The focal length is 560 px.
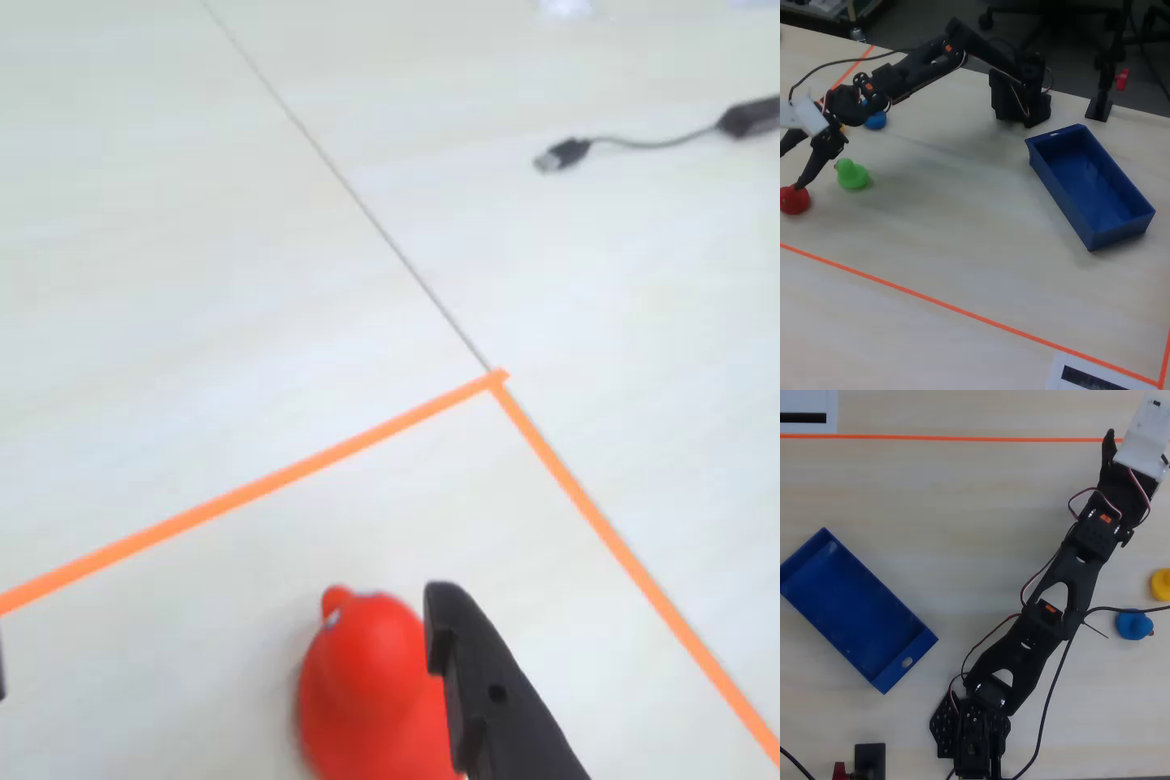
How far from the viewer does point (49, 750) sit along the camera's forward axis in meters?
0.161

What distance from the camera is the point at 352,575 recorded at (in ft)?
0.759

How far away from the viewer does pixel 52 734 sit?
16.4 centimetres

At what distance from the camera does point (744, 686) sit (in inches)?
9.61

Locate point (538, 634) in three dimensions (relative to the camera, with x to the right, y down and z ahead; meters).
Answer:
(0.061, 0.101, 0.237)

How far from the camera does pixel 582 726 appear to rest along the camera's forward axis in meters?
0.216

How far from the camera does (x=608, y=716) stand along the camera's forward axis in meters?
0.220

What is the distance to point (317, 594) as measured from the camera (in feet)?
0.728

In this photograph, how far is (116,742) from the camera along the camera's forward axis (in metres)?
0.168

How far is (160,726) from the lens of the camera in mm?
174

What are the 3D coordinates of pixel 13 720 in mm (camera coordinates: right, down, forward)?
(-122, 108, 164)
